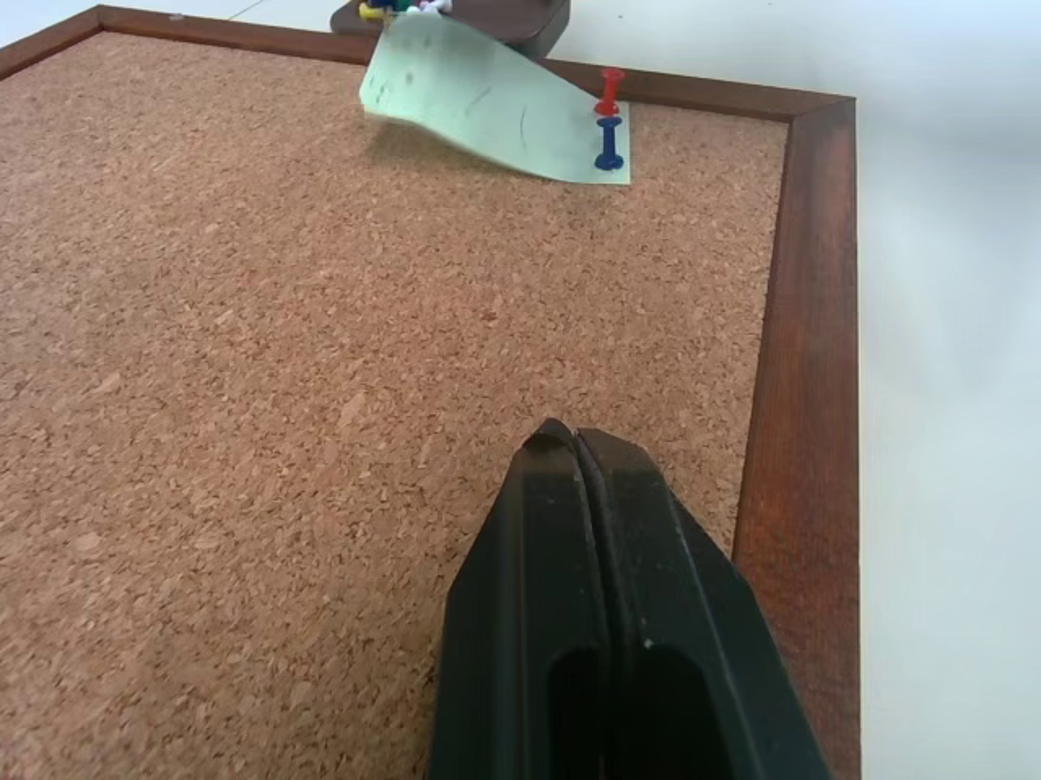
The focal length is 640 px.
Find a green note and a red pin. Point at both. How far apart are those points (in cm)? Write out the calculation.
Green note: pixel (490, 98), depth ~ 18.7 cm
Red pin: pixel (610, 90), depth ~ 19.2 cm
Difference across the image ~ 3.6 cm
Depth difference = 19.2 - 18.7 = 0.5 cm
Total distance = sqrt(difference across the image**2 + depth difference**2) = sqrt(3.6**2 + 0.5**2) = 3.6 cm
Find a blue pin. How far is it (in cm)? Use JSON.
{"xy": [610, 155], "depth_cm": 17.4}
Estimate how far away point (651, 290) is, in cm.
13.9
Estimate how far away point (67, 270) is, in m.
0.145
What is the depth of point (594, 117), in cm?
18.9
